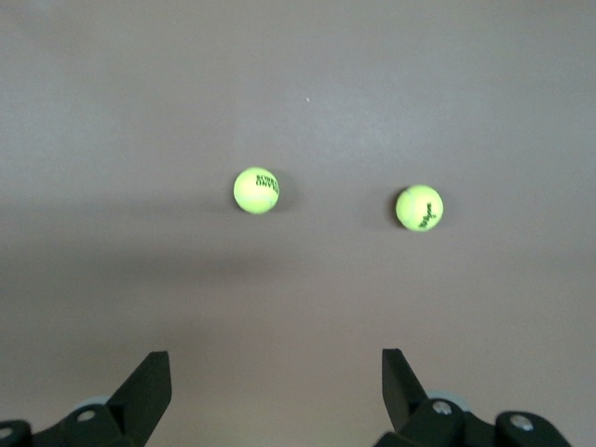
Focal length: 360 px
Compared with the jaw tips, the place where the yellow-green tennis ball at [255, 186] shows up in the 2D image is higher.
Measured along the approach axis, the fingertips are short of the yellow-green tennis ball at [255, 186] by 355 mm.
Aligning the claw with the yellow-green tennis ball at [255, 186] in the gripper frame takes 49 mm left and 73 mm up.
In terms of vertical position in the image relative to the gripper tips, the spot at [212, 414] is further down.
